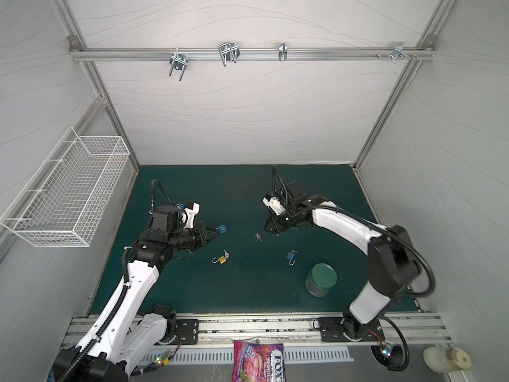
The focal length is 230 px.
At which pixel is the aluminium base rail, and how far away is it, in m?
(216, 328), 0.763 m
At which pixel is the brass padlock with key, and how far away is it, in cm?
(222, 260), 90.2 cm
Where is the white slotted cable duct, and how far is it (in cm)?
(326, 354), 71.8 cm
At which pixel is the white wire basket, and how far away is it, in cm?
(64, 204), 69.2 cm
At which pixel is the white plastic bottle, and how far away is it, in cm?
(442, 360), 64.8 cm
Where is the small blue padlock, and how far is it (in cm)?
(290, 255), 91.7 cm
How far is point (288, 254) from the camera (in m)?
0.920
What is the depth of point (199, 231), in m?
0.657
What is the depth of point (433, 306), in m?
0.809
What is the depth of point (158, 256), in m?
0.530
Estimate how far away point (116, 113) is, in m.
1.021
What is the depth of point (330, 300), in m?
0.817
